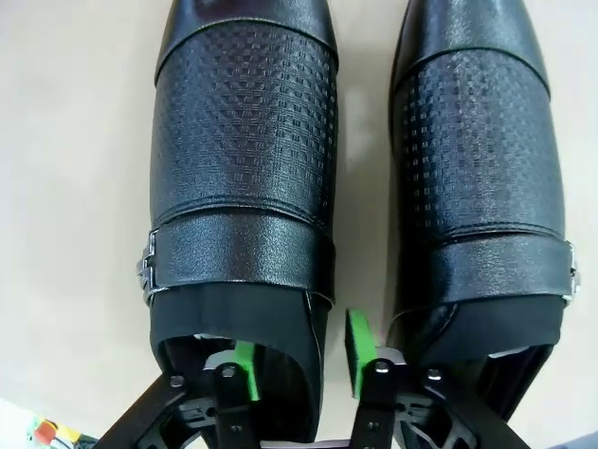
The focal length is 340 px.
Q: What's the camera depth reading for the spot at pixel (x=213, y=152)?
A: The spot at pixel (x=213, y=152) lies at roughly 108 millimetres from the camera.
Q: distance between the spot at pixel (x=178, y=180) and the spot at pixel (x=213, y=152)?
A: The vector from the spot at pixel (x=178, y=180) to the spot at pixel (x=213, y=152) has a length of 15 millimetres.
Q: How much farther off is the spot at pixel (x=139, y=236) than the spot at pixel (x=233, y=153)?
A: Depth-wise, the spot at pixel (x=139, y=236) exceeds the spot at pixel (x=233, y=153) by 88 millimetres.
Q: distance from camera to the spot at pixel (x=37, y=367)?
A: The camera's distance to the spot at pixel (x=37, y=367) comes out to 253 millimetres.
